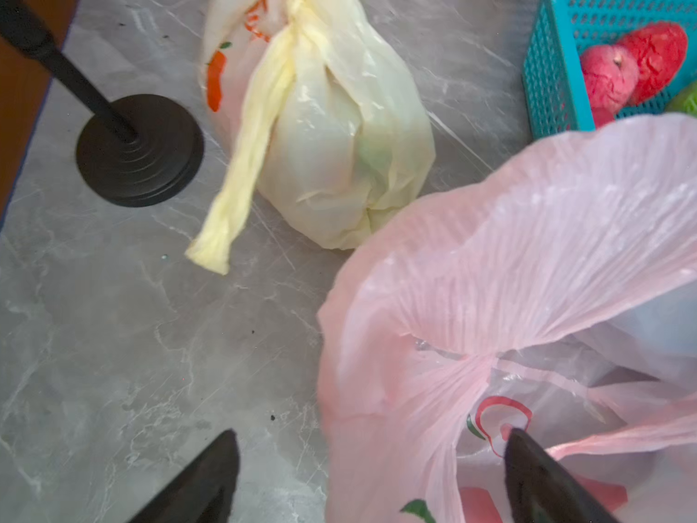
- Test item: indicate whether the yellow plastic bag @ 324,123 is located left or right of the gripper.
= left
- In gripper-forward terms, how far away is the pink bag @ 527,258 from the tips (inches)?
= 1.0
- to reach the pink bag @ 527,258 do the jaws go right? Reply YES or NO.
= YES
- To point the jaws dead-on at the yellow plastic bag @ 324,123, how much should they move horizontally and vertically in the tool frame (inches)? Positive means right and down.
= (-1.3, -3.0)
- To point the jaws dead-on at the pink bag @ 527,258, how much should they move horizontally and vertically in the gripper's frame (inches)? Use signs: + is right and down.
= (1.8, -1.9)
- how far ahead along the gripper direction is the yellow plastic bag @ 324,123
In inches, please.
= 6.5
